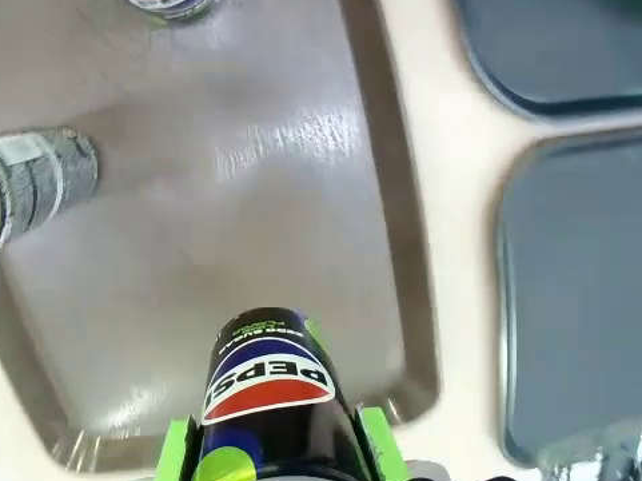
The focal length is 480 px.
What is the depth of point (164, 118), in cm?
25.9
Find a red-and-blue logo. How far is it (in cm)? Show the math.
Location: (267, 373)
Endpoints: (208, 386), (321, 364)
Apparent size = √((321 - 208)² + (386 - 364)²) = 115 px
True size ≈ 3.8 cm
Distance = focal length · true size / apparent size = 480 · 3.8 / 115 = 15.9 cm
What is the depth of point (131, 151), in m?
0.267
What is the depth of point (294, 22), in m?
0.236
